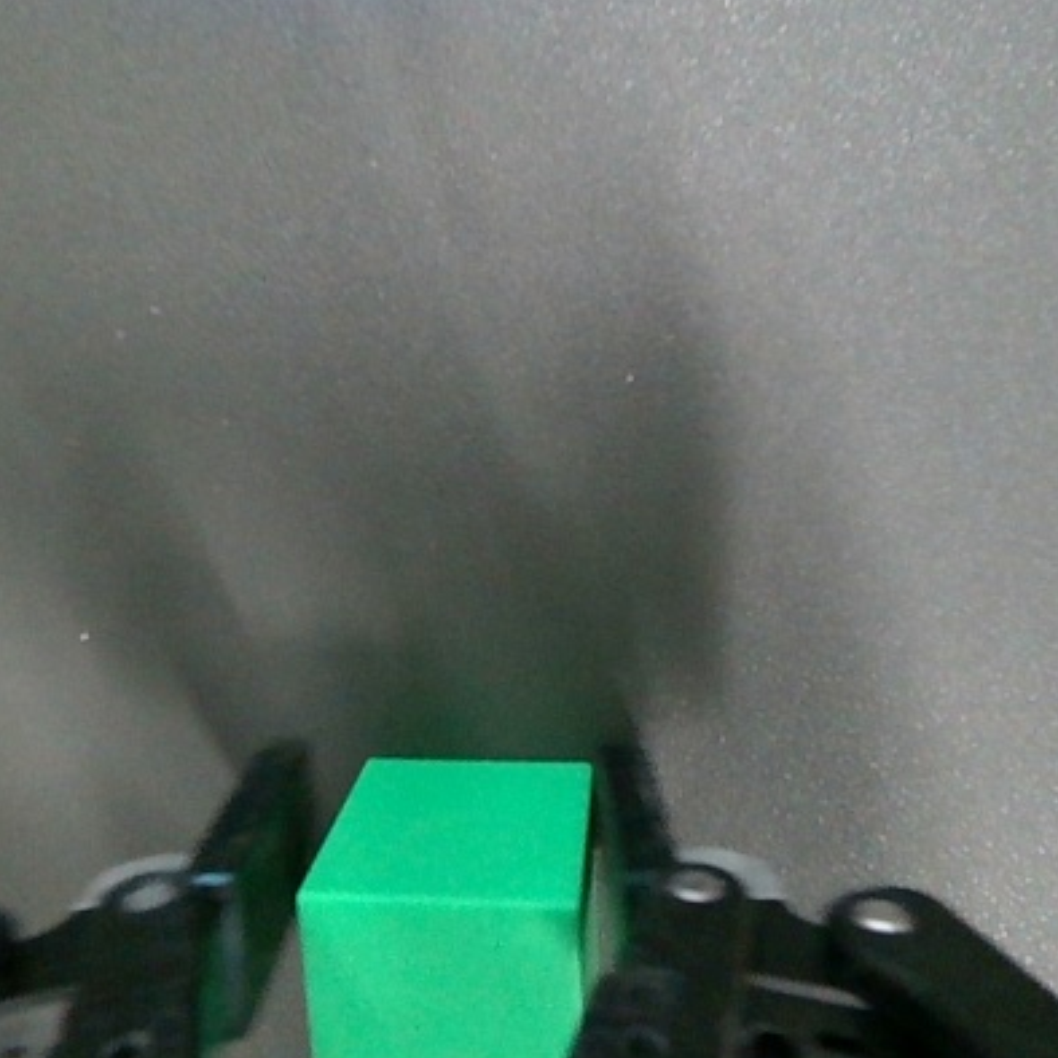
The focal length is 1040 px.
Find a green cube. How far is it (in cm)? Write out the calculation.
Pixel: (441, 895)
Edges: (302, 925), (584, 925)
Apparent size = 584 - 302 = 282 px
True size ≈ 3.3 cm
Distance = focal length · true size / apparent size = 1040 · 3.3 / 282 = 12.2 cm
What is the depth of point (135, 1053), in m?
0.085
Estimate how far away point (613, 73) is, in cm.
13.4
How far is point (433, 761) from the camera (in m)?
0.153
